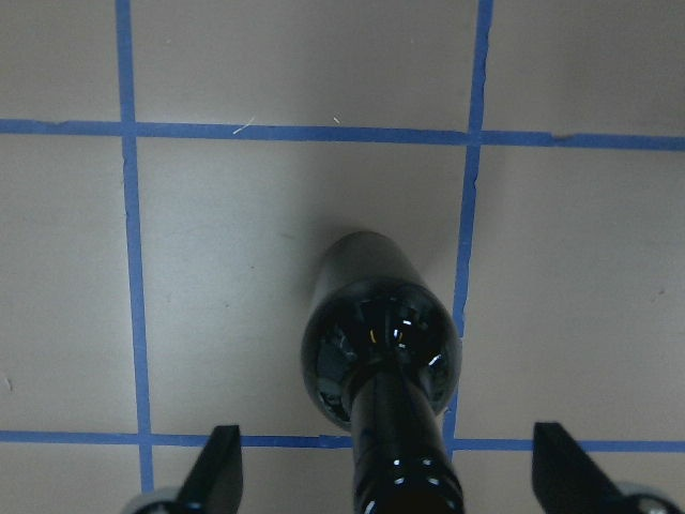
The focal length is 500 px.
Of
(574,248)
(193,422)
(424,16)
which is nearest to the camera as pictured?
(424,16)

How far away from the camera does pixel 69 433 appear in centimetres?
39.3

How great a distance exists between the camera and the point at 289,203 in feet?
1.169

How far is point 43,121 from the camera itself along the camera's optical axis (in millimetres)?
343

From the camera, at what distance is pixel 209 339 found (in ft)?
1.239

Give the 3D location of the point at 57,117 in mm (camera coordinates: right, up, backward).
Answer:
(-201, 96, -342)

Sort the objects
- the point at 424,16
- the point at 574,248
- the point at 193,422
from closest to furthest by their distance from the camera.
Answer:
1. the point at 424,16
2. the point at 574,248
3. the point at 193,422

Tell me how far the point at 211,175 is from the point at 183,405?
182 millimetres

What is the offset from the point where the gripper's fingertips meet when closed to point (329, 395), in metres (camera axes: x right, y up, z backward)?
(-0.019, 0.000, -0.049)

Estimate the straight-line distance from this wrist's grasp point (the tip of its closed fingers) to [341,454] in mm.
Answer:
260

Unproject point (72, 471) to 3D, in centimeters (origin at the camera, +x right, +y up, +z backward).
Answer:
(-22.4, -17.5, -40.1)

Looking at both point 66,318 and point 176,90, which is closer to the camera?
point 176,90

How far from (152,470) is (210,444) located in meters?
0.319

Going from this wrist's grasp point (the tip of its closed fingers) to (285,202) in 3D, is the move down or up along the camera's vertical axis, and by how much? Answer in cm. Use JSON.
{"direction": "up", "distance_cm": 9.7}

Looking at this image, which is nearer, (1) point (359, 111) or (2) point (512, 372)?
(1) point (359, 111)

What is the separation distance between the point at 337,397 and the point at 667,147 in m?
0.304

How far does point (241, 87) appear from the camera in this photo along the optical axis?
1.113 ft

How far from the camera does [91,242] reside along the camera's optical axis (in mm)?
361

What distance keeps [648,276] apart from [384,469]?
32.6cm

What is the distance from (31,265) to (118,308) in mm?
70

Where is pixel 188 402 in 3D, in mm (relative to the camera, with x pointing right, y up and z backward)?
(-124, -115, -388)

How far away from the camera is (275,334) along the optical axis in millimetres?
377

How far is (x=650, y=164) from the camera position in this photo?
0.352 metres

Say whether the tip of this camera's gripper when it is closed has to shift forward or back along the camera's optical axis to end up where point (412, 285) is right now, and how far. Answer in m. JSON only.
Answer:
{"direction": "forward", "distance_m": 0.060}

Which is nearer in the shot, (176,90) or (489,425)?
(176,90)

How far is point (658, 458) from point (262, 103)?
1.373ft

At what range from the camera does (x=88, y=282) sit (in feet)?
1.205
